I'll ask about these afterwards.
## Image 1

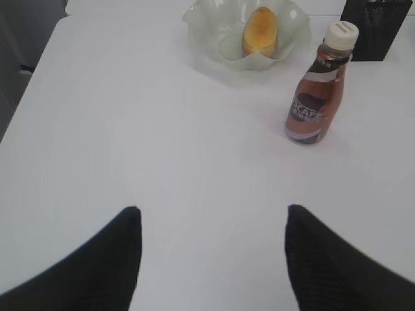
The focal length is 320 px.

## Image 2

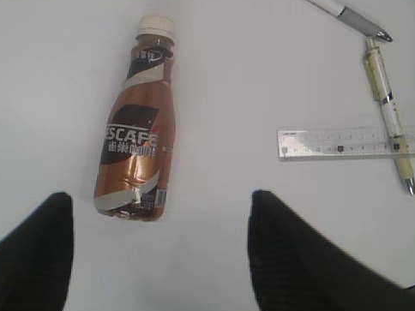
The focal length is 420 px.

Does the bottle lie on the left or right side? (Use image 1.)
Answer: right
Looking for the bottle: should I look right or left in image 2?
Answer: left
